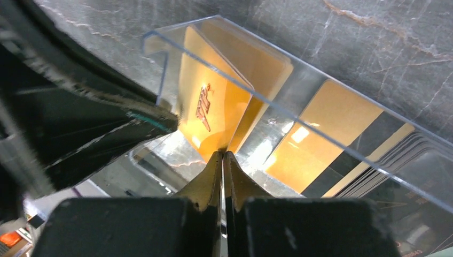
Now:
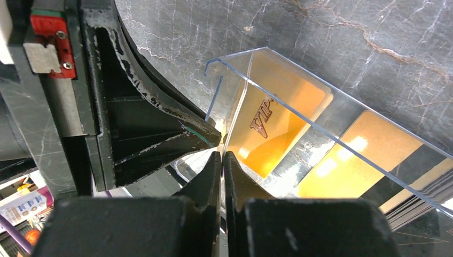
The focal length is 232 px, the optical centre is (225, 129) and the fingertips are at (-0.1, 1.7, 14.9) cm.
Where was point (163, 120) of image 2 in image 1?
[102, 109]
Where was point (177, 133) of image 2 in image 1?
[123, 122]
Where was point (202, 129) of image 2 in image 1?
[153, 115]
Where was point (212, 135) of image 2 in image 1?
[167, 120]
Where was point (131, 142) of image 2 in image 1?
[65, 139]
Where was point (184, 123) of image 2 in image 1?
[130, 110]
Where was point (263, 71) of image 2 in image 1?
[216, 44]
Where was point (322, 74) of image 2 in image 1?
[281, 42]
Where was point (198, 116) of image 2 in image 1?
[148, 100]
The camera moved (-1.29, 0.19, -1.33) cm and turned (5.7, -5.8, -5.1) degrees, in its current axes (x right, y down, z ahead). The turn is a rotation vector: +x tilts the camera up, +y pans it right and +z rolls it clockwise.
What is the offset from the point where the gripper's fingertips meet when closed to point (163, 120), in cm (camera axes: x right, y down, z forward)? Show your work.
Match in image 1: (102, 109)
Lens distortion: small
Corrected for the turn = (102, 109) rotated by (-5.7, 5.8, 5.1) degrees = (132, 123)
Disparity in x = 132 - 163 = -31 px
Pixels from centre = 132 - 225 = -93 px
Depth = (focal length * move right - pixels from centre * move ahead) / disparity = (232 * (-1.29) - (-93) * (-1.33)) / (-31) = (-299.28 - 123.69) / (-31) = -422.97 / (-31) = 13.6 cm
Right of the camera = (x - centre x) * depth / focal length = (163 - 225) * 13.6 / 232 = -3.6 cm
Down from the camera = (y - centre y) * depth / focal length = (120 - 129) * 13.6 / 232 = -0.5 cm
From the fingertips = (right, down, depth) - fingertips = (-3.6, -0.5, 13.6) - (-0.1, 1.7, 14.9) = (-3.5, -2.2, -1.3) cm
If I closed now, would that point be between the fingertips? no
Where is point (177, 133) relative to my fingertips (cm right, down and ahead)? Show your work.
Match in image 1: (123, 122)
Lens distortion: small
Corrected for the turn = (123, 122) rotated by (-5.7, 5.8, 5.1) degrees = (150, 137)
Disparity in x = 150 - 177 = -27 px
Pixels from centre = 150 - 225 = -75 px
Depth = (focal length * move right - pixels from centre * move ahead) / disparity = (232 * (-1.29) - (-75) * (-1.33)) / (-27) = (-299.28 - 99.75) / (-27) = -399.03 / (-27) = 14.8 cm
Right of the camera = (x - centre x) * depth / focal length = (177 - 225) * 14.8 / 232 = -3.1 cm
Down from the camera = (y - centre y) * depth / focal length = (133 - 129) * 14.8 / 232 = 0.3 cm
From the fingertips = (right, down, depth) - fingertips = (-3.1, 0.3, 14.8) - (-0.1, 1.7, 14.9) = (-3.0, -1.4, -0.1) cm
If I closed now, would that point be between the fingertips? maybe
